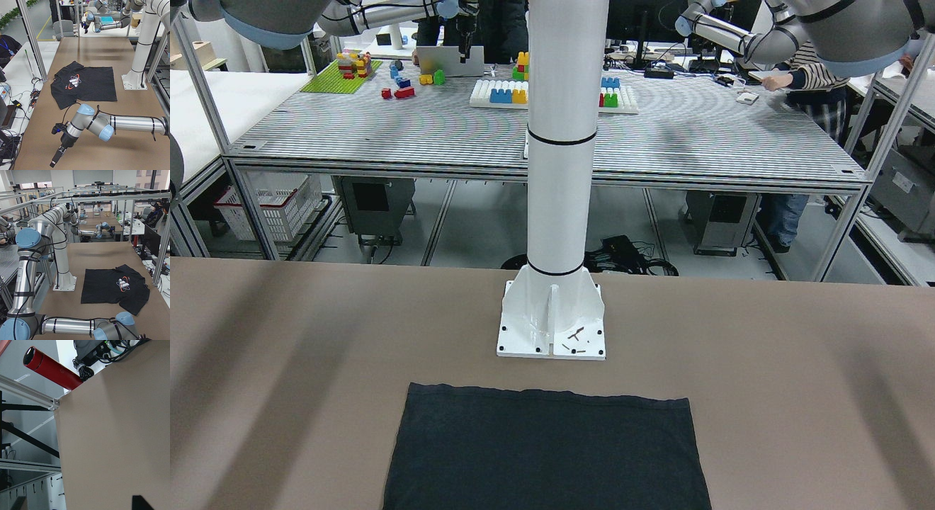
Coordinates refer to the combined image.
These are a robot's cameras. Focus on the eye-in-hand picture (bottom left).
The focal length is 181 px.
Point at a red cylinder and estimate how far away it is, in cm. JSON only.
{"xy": [52, 367], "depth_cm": 61.0}
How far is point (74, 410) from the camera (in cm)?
65.3
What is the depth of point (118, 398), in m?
0.514
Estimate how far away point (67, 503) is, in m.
0.597
